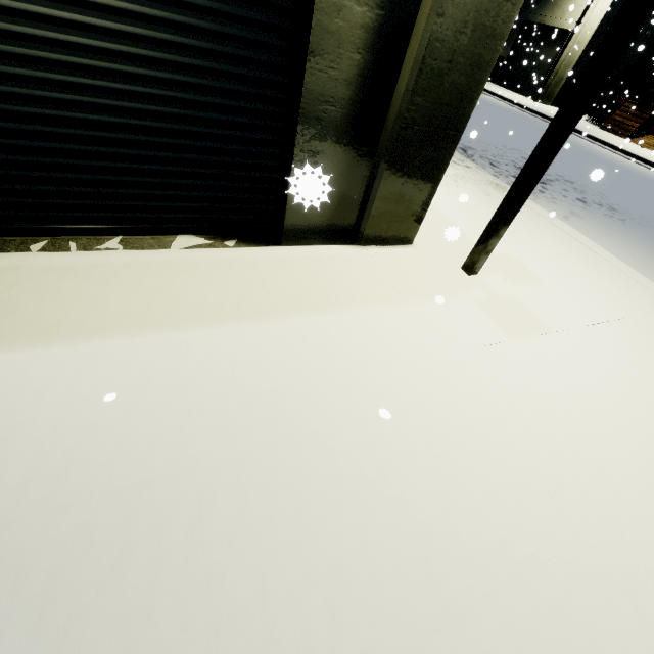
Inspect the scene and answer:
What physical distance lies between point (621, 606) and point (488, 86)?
34.9 metres

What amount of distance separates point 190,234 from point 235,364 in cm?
220

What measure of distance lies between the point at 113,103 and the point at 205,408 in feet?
9.40

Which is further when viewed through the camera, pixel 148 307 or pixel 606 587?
pixel 148 307

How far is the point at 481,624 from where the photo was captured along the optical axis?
1.89 meters

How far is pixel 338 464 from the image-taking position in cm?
236

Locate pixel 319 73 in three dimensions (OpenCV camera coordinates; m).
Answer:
(-0.07, -2.38, 3.07)

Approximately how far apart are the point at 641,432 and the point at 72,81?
242 inches

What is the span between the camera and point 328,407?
2670 mm

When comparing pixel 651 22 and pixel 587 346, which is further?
pixel 651 22

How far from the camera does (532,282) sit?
4906mm

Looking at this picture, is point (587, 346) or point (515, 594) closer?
point (515, 594)

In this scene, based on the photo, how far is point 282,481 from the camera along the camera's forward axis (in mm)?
2197

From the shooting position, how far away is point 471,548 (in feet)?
7.09

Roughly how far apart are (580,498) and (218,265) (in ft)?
12.9

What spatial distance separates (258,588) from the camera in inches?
70.3

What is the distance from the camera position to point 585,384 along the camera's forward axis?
356cm

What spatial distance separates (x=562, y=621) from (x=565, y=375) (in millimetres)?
2362

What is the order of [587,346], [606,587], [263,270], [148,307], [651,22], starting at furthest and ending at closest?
[651,22] → [587,346] → [263,270] → [148,307] → [606,587]

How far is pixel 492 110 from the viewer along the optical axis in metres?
19.1

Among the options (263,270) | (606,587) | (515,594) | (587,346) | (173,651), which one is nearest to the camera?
(173,651)

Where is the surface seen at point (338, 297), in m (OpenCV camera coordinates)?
(0.13, -0.33, 3.65)

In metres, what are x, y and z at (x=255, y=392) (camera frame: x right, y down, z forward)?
(-0.57, 0.53, 2.62)
